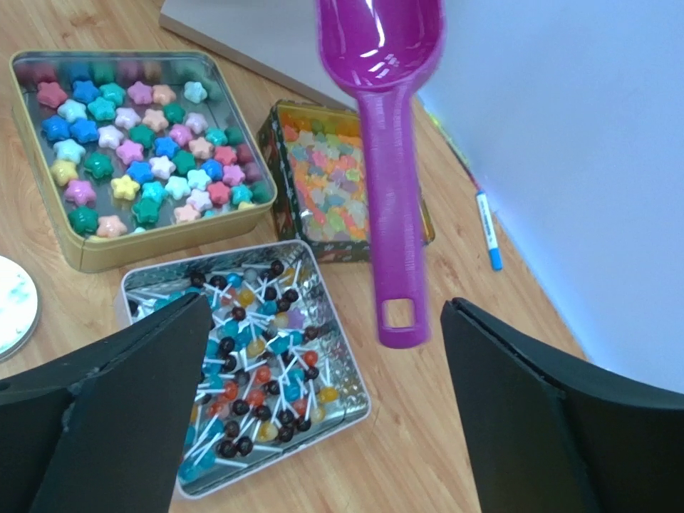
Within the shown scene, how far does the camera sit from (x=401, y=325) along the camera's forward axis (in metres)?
0.194

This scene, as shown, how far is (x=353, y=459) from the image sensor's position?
42.4cm

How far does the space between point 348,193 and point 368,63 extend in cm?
34.1

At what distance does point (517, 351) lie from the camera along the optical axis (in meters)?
0.096

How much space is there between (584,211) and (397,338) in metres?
0.535

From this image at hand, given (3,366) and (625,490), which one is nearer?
(625,490)

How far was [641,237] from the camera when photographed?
58.6 cm

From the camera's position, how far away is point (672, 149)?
53.6 centimetres

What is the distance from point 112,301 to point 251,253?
12.2cm

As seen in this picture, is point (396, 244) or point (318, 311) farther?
point (318, 311)

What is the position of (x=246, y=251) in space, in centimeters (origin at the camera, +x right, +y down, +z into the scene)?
(-8.5, -0.5, 40.3)

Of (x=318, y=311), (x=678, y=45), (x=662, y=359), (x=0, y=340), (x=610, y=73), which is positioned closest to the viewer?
(x=0, y=340)

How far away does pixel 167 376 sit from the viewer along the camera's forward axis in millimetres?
110

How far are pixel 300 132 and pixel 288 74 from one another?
3.14 inches

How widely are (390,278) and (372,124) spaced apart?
0.217 feet

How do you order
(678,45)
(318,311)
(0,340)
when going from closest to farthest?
1. (0,340)
2. (318,311)
3. (678,45)

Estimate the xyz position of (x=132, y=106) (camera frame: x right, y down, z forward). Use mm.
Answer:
(-208, -149, 446)

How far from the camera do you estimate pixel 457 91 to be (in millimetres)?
699

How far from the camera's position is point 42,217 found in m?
0.371

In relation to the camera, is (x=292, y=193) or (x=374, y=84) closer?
(x=374, y=84)

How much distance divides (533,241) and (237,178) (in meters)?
0.451

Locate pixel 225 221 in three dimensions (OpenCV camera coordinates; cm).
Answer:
(-10.3, -3.1, 40.2)

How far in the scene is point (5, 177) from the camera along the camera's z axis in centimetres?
36.8
